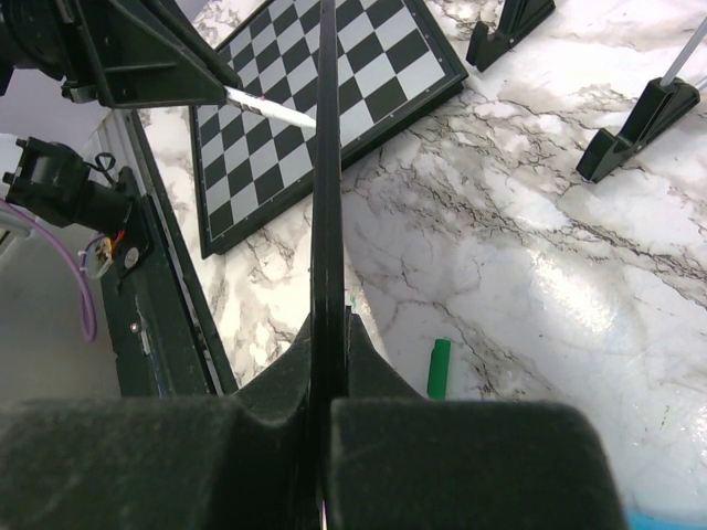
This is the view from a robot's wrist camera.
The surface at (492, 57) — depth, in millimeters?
Maybe 351 millimeters.
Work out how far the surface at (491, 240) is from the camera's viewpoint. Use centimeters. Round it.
About 31 centimeters.
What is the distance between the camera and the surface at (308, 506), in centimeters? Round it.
About 7 centimeters.
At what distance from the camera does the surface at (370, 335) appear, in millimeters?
Roughly 344 millimeters from the viewpoint.
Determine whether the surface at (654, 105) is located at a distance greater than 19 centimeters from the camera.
Yes.
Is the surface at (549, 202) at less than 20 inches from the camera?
Yes.
